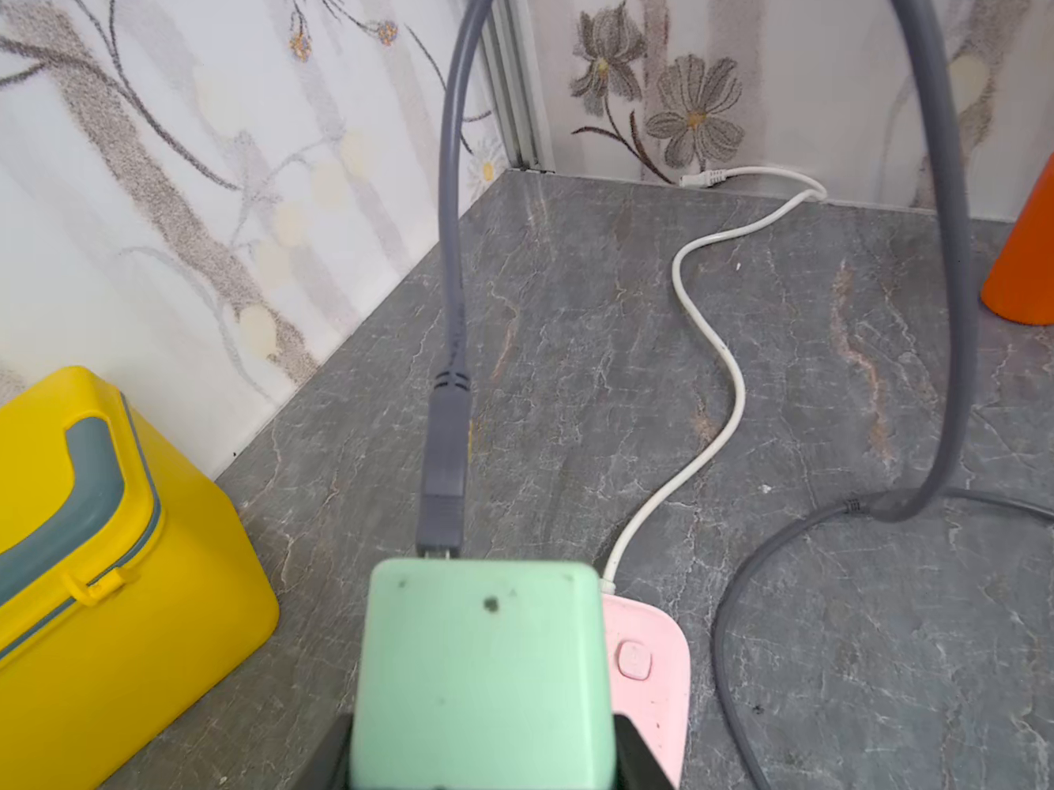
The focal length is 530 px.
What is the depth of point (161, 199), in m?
0.411
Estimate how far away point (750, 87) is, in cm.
50.4
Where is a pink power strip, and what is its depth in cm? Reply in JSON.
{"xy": [647, 644], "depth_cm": 26.4}
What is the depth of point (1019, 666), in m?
0.246
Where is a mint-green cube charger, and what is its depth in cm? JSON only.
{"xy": [483, 759], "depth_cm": 7.3}
